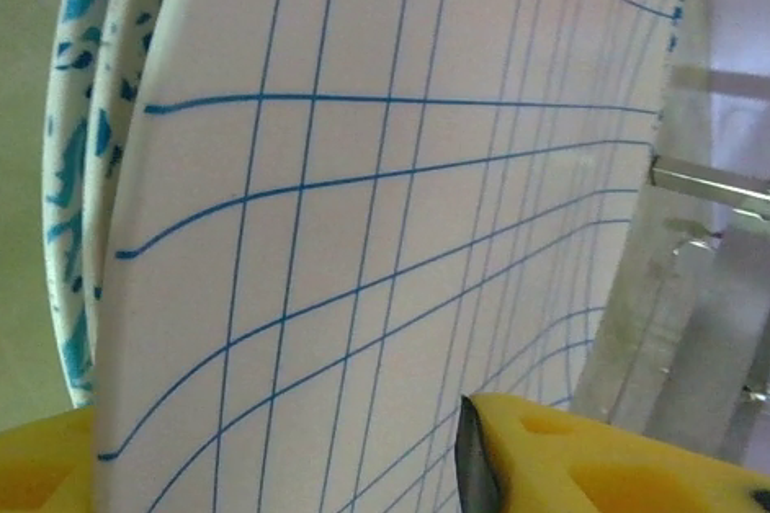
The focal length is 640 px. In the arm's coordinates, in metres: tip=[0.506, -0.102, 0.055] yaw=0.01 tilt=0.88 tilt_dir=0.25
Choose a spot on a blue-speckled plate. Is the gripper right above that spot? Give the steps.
Blue-speckled plate: at (98, 105)
Spot straight below the gripper: (166, 300)
Offset right in the picture ~ -0.022 m
Offset up in the picture ~ 0.042 m
Picture right, in the arm's axes = (cos(yaw), sin(yaw)) = (cos(0.01), sin(0.01)) = (1.000, 0.010)
Picture up, in the arm's axes = (-sin(yaw), cos(yaw)) = (-0.010, 1.000)
Move = offset right * picture right + offset up * picture up = -0.022 * (1.000, 0.010) + 0.042 * (-0.010, 1.000) = (-0.022, 0.042) m
Target = tip + move = (0.506, -0.102) + (-0.022, 0.042) = (0.484, -0.060) m
Length of the move = sqrt((-0.022)**2 + 0.042**2) = 0.047 m
Lined up (within 0.02 m)? 0.047 >= 0.02, so no
